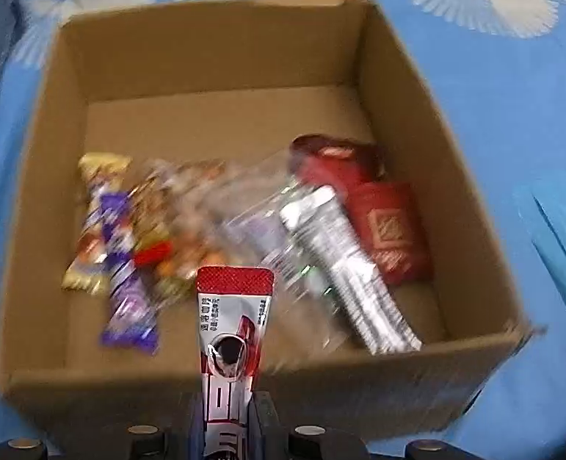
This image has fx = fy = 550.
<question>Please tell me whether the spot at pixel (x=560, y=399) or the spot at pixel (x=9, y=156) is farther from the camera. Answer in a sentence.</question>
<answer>The spot at pixel (x=9, y=156) is further away.</answer>
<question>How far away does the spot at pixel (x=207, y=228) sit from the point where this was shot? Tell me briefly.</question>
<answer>Somewhere near 16 inches.</answer>
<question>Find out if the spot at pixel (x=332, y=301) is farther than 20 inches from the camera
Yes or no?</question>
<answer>no</answer>
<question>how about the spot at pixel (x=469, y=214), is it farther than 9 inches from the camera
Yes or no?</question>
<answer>yes</answer>
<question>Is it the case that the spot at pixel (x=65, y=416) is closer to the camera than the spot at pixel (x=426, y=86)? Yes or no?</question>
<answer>yes</answer>
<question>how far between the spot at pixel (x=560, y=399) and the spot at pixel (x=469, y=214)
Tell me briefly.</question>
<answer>Approximately 7 inches.</answer>
